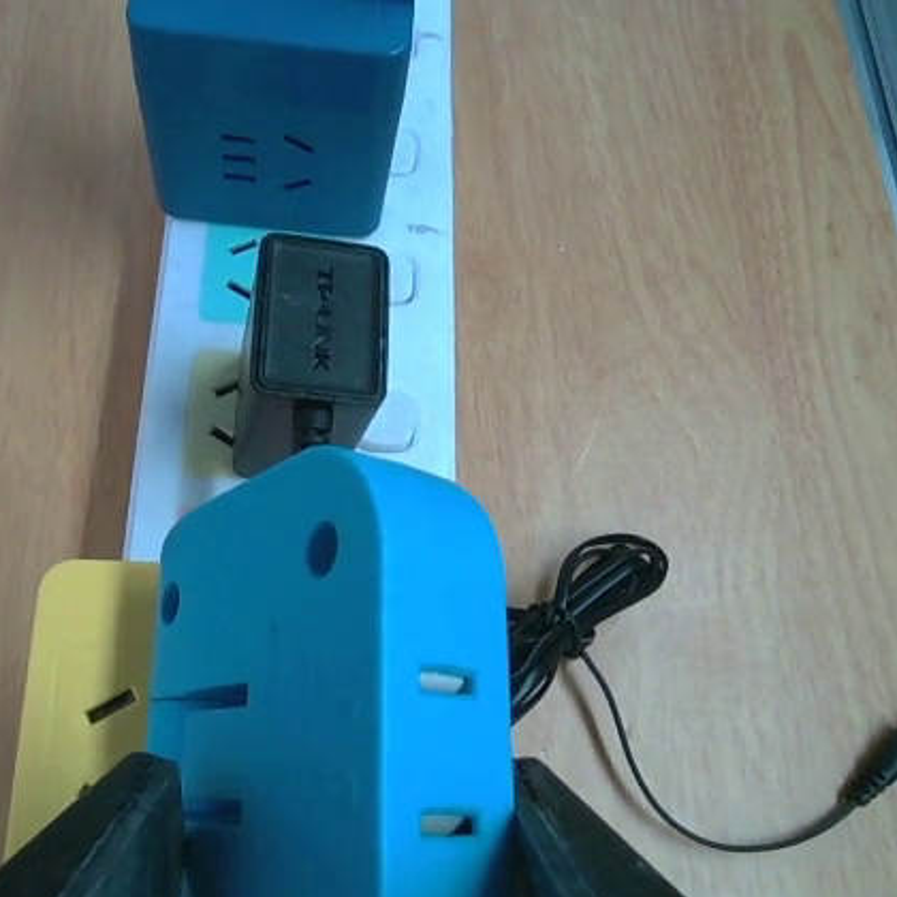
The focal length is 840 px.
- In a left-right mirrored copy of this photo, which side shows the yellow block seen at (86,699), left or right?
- right
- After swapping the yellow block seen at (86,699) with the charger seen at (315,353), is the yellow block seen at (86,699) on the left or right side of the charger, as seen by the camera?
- right
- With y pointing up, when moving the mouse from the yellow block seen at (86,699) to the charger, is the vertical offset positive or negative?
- positive
